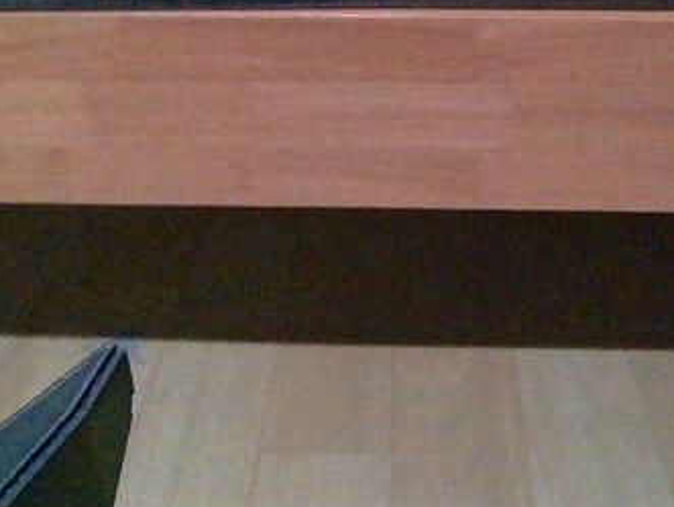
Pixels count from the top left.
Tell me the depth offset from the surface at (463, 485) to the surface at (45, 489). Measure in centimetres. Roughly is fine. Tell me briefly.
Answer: My estimate is -67 centimeters.
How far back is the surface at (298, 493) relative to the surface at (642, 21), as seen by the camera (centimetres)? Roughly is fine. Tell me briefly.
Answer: About 19 centimeters.
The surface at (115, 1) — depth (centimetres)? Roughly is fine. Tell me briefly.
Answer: Depth: 63 centimeters.
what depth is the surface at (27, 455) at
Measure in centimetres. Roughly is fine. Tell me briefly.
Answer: Somewhere near 8 centimeters.
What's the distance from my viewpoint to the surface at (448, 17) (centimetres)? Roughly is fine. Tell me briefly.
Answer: It's roughly 59 centimeters from the lens.
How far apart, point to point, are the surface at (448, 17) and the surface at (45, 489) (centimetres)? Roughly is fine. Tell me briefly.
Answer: About 56 centimeters, straight-line.
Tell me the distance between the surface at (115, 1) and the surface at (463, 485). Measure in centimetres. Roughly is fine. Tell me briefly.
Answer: I get 52 centimeters.
